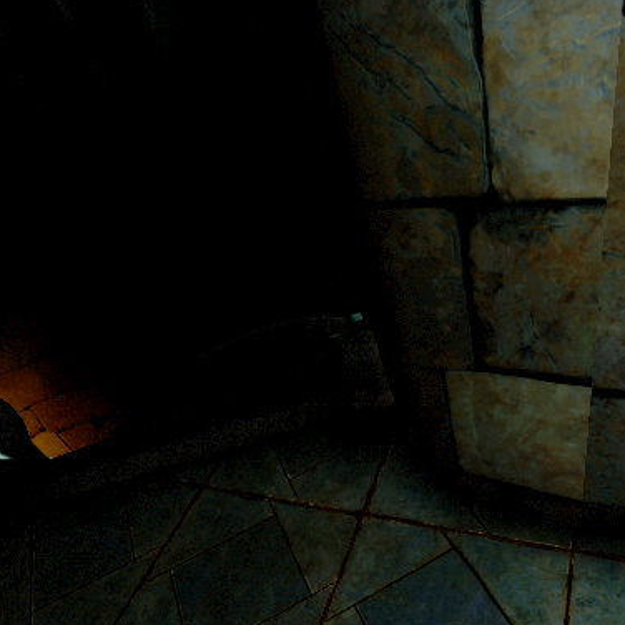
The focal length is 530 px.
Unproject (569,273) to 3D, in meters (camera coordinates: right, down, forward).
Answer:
(0.71, -0.10, 1.40)

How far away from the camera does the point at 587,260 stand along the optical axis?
134cm

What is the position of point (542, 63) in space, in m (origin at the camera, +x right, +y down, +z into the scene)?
(0.50, -0.53, 1.16)

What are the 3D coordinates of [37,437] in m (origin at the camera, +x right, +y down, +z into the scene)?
(-4.15, 2.00, 8.63)

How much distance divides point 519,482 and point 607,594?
52cm

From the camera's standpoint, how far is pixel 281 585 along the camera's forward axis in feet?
7.38

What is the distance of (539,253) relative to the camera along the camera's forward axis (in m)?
1.41

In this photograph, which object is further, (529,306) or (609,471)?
(609,471)

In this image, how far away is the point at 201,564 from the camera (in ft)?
8.11

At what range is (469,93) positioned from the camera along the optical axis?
129 centimetres

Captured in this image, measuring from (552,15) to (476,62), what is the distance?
0.60 feet

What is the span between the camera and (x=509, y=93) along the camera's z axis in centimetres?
123

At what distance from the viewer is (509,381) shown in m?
1.74

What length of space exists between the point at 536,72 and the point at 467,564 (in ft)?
5.94

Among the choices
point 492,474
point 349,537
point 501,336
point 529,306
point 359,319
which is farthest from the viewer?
point 359,319

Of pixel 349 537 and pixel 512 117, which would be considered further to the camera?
pixel 349 537

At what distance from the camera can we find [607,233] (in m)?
1.28

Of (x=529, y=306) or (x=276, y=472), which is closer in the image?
(x=529, y=306)

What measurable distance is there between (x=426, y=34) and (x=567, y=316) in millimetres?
820

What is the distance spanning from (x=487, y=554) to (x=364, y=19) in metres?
1.95

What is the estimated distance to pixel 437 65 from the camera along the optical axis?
4.24 feet

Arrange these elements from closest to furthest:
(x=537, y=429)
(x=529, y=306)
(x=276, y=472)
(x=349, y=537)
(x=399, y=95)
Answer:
1. (x=399, y=95)
2. (x=529, y=306)
3. (x=537, y=429)
4. (x=349, y=537)
5. (x=276, y=472)

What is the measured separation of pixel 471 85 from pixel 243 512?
2183 millimetres
